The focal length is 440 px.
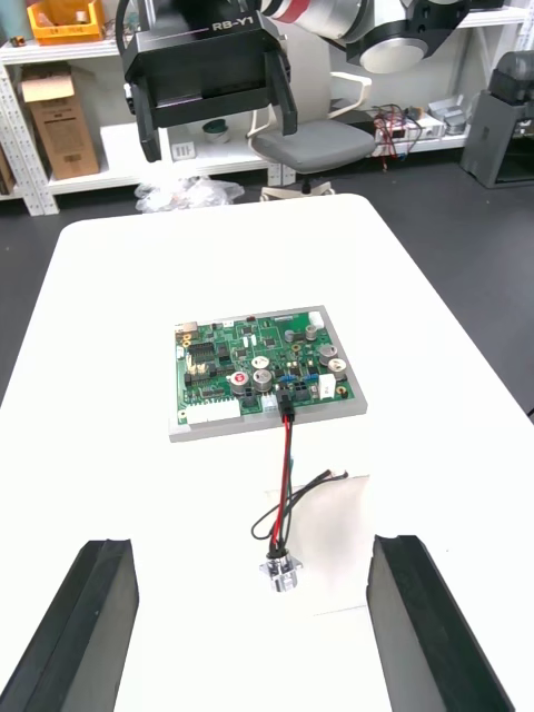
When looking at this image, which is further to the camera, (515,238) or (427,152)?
(427,152)

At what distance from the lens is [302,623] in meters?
0.420

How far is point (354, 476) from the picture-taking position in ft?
1.745

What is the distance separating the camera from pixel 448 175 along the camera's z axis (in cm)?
287.3

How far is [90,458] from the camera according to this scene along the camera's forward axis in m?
0.559

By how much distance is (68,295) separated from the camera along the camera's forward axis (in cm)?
82.4

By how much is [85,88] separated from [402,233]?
6.431 feet

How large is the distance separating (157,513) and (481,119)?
300.6cm

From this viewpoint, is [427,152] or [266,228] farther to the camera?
[427,152]

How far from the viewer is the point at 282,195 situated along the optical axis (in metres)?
2.454

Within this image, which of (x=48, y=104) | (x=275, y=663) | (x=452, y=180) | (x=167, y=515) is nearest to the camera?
(x=275, y=663)

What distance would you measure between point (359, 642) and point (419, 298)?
0.571 m

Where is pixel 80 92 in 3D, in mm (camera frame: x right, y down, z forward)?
(-1040, -1492, 2460)

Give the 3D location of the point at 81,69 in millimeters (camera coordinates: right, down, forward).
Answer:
(-1004, -1579, 2388)

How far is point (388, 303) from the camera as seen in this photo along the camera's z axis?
0.784 m

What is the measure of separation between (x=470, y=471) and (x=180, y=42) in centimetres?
53.4

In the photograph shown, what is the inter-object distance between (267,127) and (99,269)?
1.539 meters

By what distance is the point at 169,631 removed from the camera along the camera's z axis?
41.8cm

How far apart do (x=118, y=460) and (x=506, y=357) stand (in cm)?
158.1

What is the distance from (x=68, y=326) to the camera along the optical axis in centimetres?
75.5

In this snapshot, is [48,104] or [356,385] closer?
[356,385]

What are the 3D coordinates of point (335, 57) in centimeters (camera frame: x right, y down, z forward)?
(43.0, -177.3, 257.4)

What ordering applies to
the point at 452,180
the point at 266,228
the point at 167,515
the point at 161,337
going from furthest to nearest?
the point at 452,180
the point at 266,228
the point at 161,337
the point at 167,515
